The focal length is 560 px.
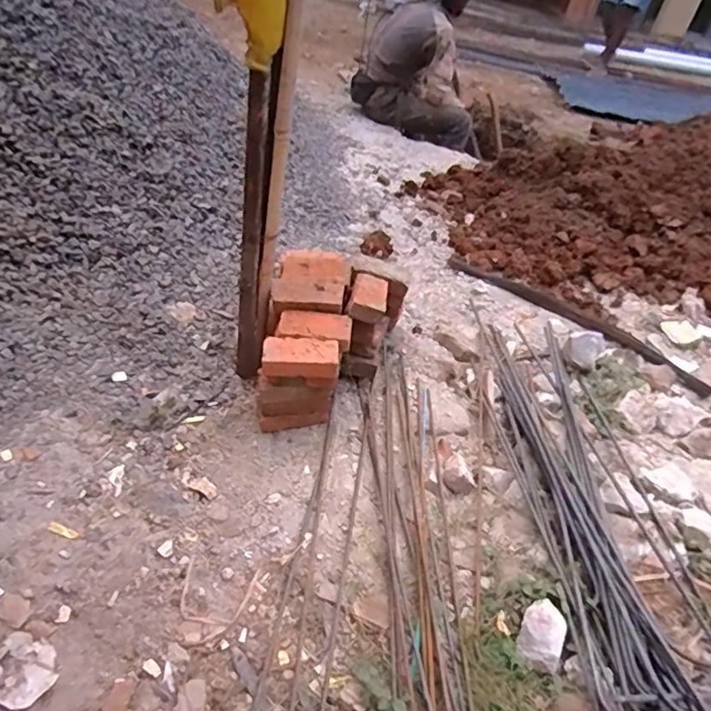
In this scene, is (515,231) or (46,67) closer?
(46,67)

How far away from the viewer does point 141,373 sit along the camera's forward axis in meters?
1.339

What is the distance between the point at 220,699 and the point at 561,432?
35.56 inches

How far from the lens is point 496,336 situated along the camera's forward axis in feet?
5.282

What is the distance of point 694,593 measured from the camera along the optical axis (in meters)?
1.031

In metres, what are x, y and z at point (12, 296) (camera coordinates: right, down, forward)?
(-0.873, -0.150, 1.395)

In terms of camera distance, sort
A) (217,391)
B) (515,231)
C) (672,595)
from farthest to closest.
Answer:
(515,231)
(217,391)
(672,595)

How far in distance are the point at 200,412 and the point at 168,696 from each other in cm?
60.1

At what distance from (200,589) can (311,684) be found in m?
0.246

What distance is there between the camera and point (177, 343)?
4.723 feet

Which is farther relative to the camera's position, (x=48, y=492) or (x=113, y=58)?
(x=113, y=58)

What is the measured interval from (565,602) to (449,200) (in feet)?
5.387

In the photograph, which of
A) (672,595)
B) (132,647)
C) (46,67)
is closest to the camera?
(132,647)

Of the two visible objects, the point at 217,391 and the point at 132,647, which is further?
the point at 217,391

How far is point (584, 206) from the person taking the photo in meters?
2.132

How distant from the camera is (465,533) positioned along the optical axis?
1112mm

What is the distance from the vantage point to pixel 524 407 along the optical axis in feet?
4.542

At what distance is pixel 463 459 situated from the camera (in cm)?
126.7

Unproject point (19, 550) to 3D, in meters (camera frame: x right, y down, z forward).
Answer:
(-0.591, 0.342, 0.946)

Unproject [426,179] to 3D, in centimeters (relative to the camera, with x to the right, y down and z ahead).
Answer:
(29.0, -72.3, 237.1)

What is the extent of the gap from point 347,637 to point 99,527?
1.625 feet

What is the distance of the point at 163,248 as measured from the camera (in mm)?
1638

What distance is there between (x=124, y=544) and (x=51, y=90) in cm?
137.3
